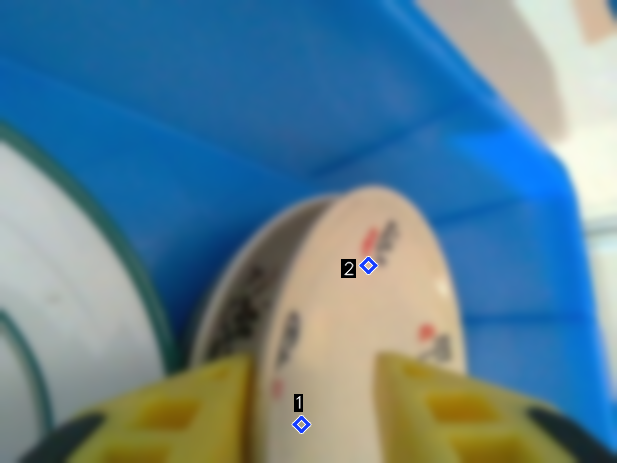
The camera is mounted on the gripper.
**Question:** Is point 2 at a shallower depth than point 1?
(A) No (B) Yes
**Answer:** A

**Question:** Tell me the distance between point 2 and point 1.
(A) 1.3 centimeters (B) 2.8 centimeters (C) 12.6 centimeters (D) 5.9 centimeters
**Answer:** D

